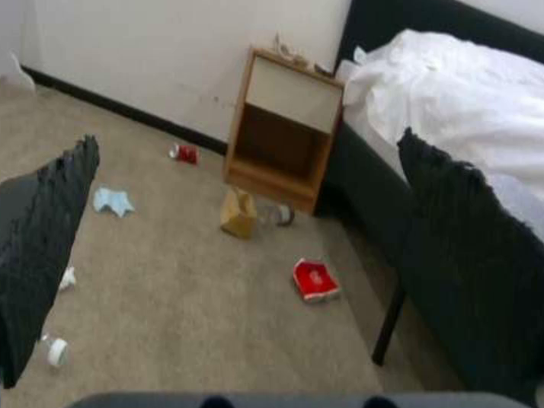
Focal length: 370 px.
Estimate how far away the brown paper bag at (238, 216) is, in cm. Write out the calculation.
Real span: about 15.5 cm
Opposite edges: (233, 234), (246, 191)
Span in the image = sqrt((246 - 233)^2 + (234 - 191)^2) = 45 px
Depth = focal length * real span / span in the image = 370 * 15.5 / 45 = 127.4 cm
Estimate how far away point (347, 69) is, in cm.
159.9
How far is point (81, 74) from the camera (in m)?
1.797
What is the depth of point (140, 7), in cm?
173.9
